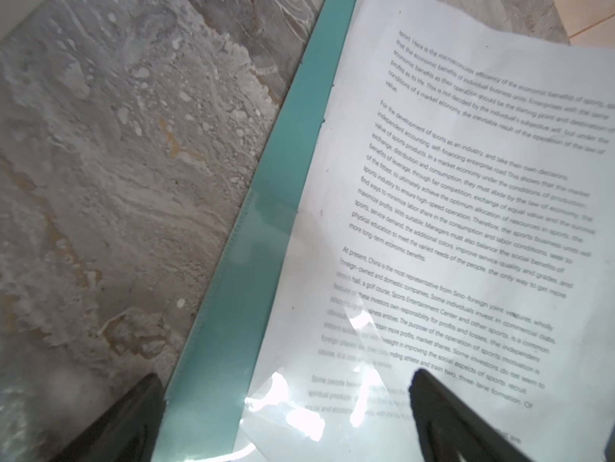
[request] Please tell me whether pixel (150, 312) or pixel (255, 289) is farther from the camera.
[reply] Pixel (255, 289)
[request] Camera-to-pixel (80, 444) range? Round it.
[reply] ~6 cm
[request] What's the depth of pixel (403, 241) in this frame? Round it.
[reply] ~16 cm
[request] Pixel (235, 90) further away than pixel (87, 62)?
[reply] Yes
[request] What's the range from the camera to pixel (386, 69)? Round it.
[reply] ~16 cm
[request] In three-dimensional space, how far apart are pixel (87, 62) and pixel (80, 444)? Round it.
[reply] ~11 cm
